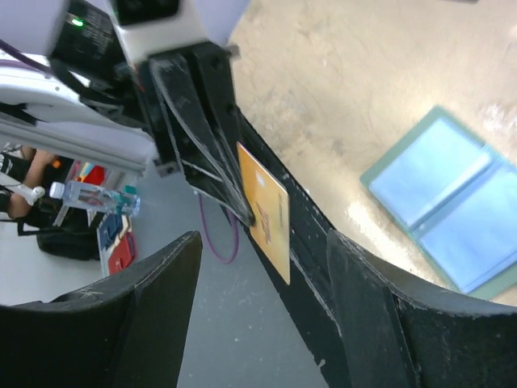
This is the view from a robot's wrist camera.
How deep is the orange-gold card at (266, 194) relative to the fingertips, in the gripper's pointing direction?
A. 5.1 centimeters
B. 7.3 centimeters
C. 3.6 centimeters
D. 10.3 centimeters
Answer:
C.
